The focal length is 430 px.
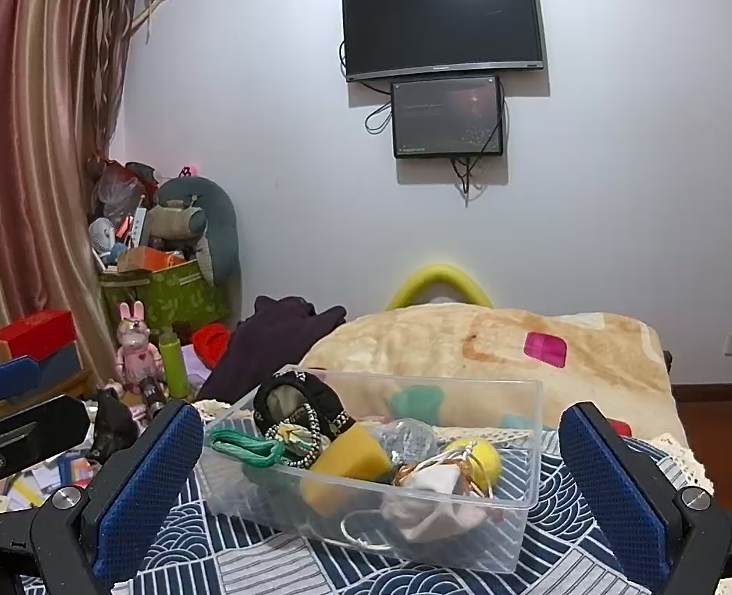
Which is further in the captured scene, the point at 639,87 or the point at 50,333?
the point at 639,87

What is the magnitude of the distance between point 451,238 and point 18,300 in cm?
184.2

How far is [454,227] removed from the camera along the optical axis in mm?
1583

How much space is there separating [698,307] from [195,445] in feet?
5.956

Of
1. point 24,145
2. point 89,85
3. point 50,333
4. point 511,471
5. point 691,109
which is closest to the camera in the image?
point 511,471

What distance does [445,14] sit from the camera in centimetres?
128.8

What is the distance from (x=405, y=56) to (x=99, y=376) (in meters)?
1.855

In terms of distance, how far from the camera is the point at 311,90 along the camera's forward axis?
1.604 m

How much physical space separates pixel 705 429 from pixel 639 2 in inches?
65.32

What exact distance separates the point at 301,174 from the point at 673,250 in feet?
4.968

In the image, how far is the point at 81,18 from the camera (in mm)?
1452

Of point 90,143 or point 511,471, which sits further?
point 90,143

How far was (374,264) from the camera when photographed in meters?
1.733

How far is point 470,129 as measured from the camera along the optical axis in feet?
4.548

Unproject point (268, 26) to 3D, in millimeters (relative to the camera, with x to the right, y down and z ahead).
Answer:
(-435, -1178, 1575)

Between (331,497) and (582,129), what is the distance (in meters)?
1.506

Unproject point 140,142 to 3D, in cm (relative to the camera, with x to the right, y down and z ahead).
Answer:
(-120.5, -81.5, 195.7)

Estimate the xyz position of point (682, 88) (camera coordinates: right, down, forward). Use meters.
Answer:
(1.155, -0.761, 1.121)

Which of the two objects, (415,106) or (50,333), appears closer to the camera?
(50,333)

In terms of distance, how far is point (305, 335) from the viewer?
948 mm

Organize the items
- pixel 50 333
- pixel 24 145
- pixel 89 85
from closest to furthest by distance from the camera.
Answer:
pixel 50 333 → pixel 24 145 → pixel 89 85

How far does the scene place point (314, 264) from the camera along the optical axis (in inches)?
71.64

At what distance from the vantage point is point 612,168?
51.80 inches
